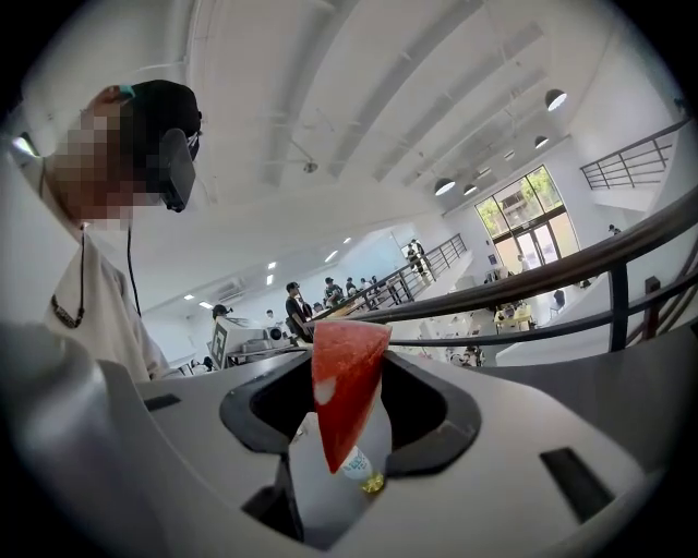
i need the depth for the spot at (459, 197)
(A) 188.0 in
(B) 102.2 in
A
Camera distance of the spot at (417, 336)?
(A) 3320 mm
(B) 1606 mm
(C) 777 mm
A
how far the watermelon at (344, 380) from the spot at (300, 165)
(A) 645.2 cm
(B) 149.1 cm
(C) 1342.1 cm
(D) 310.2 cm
D
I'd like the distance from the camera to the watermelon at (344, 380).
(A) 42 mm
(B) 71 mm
B
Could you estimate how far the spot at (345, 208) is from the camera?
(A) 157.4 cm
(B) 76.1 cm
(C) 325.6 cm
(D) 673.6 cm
C
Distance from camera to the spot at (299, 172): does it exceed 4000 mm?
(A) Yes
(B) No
B
